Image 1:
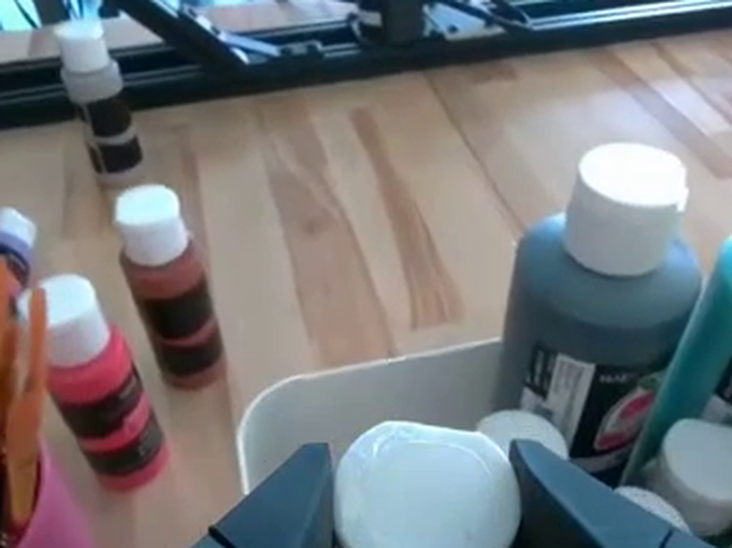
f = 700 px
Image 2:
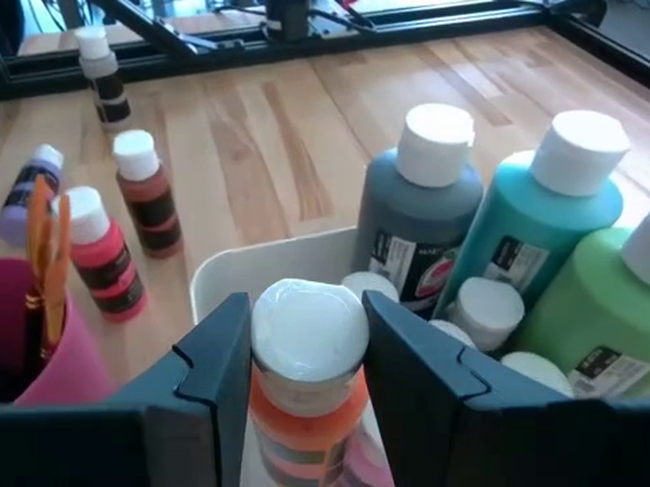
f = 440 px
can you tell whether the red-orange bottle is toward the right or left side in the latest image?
left
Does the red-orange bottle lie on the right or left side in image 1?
left
